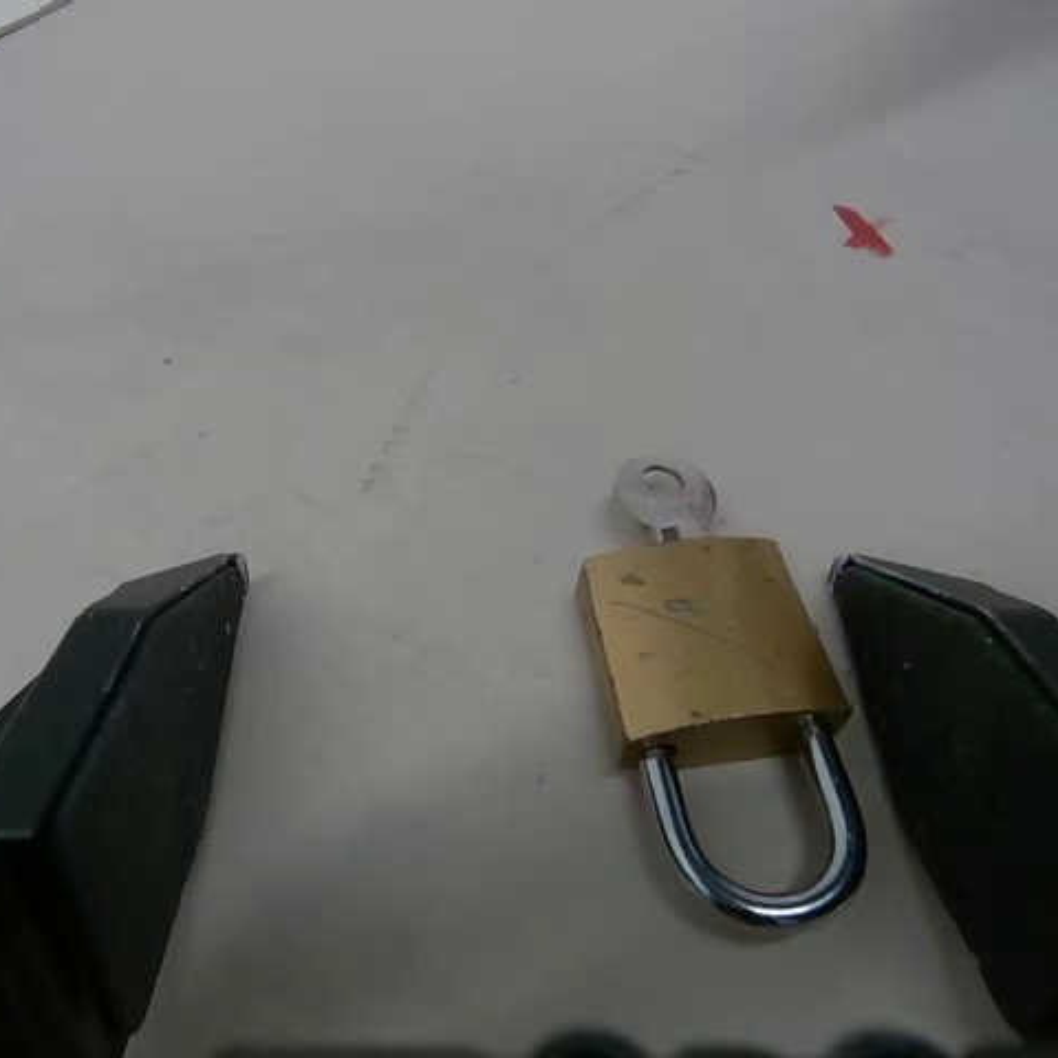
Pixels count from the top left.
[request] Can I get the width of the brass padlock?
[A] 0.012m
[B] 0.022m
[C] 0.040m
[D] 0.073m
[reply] B
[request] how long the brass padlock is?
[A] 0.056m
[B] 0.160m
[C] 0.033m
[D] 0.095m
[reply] A
